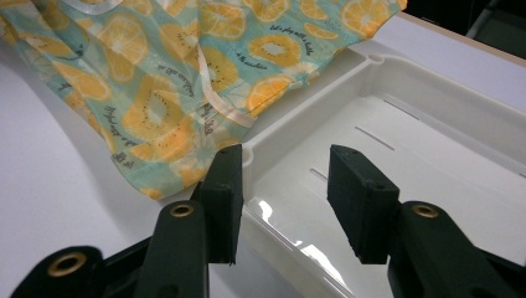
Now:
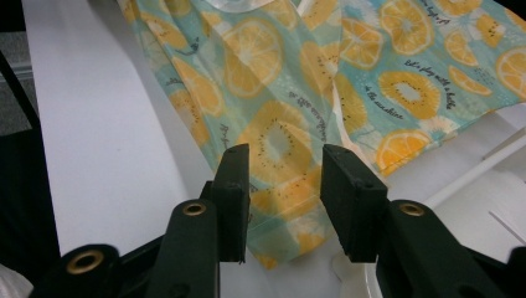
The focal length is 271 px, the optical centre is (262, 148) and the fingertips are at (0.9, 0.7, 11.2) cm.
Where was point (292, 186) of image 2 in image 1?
[170, 136]
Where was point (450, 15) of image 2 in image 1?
out of view
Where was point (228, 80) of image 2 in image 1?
[112, 72]
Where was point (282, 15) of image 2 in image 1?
[139, 6]
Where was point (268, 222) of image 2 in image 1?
[151, 166]
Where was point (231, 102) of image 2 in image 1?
[117, 89]
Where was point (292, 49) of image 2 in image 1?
[152, 31]
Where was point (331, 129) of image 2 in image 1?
[197, 86]
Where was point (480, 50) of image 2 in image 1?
[327, 6]
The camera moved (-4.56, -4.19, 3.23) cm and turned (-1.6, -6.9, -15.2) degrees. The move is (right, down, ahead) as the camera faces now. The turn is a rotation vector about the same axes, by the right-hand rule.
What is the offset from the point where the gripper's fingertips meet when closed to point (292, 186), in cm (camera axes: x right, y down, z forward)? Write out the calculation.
Match in image 1: (170, 136)
Lens distortion: small
Corrected for the turn = (170, 136) rotated by (1.6, 6.9, 15.2) degrees = (212, 110)
Disparity in x = 212 - 292 = -80 px
Pixels from centre = 212 - 262 = -50 px
Depth = (focal length · move right - pixels from centre · move ahead) / disparity = (271 · (-4.56) - (-50) · 3.23) / (-80) = (-1235.76 - (-161.5)) / (-80) = -1074.26 / (-80) = 13.4 cm
Right of the camera = (x - centre x) · depth / focal length = (292 - 262) · 13.4 / 271 = 1.5 cm
Down from the camera = (y - centre y) · depth / focal length = (186 - 148) · 13.4 / 271 = 1.9 cm
Offset = (right, down, depth) - fingertips = (1.5, 1.9, 13.4) - (0.9, 0.7, 11.2) = (0.6, 1.2, 2.2) cm
Would the fingertips close on that exact spot? no
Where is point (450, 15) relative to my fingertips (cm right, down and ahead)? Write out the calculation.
Match in image 1: out of view, so can't triangulate
Estimated depth ≈ 22.6 cm
Right of the camera ≈ 15.9 cm
Down from the camera ≈ -11.2 cm
Offset = (right, down, depth) - fingertips = (15.9, -11.2, 22.6) - (0.9, 0.7, 11.2) = (15.0, -11.9, 11.4) cm
Would the fingertips close on that exact spot? no
